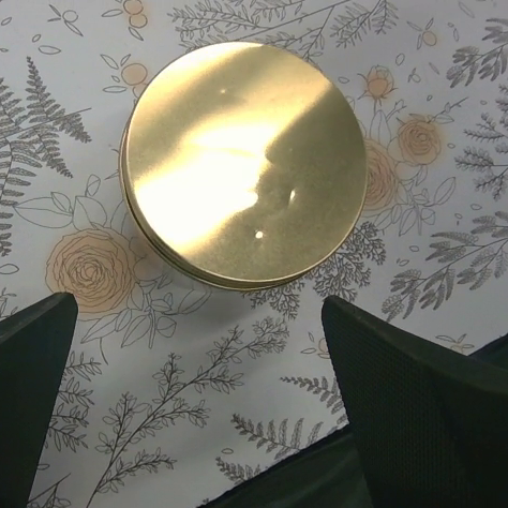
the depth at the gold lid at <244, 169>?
13.4 centimetres
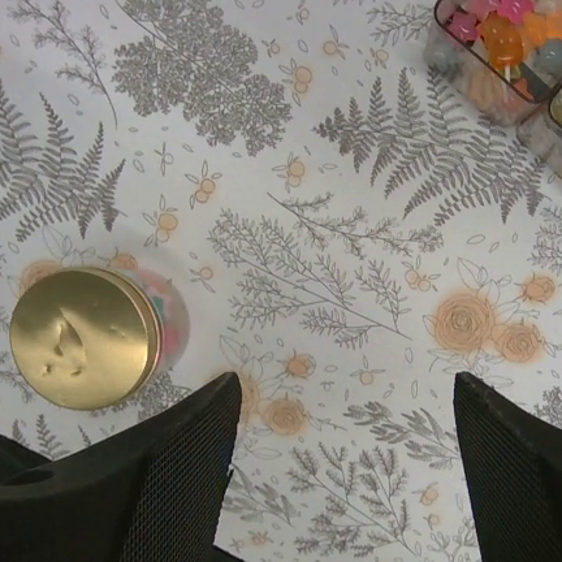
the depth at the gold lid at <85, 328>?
28.7 centimetres
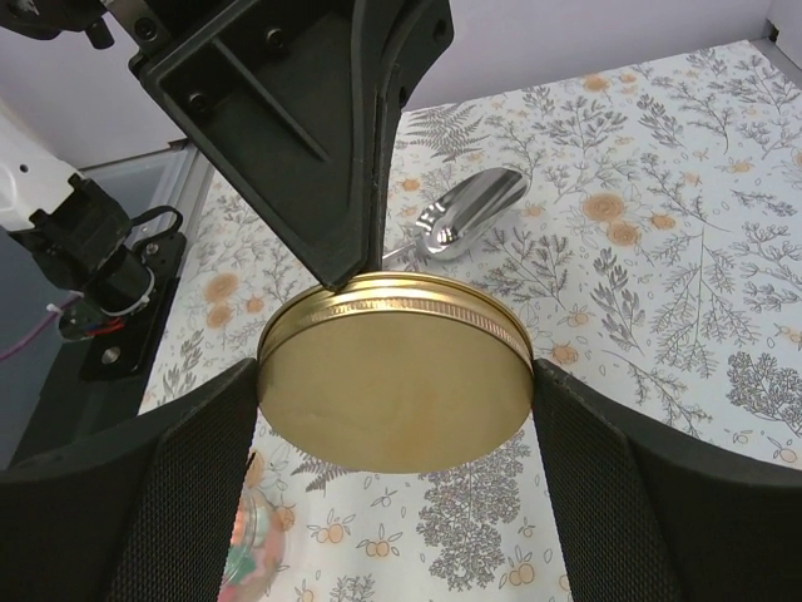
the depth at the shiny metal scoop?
45.0 centimetres
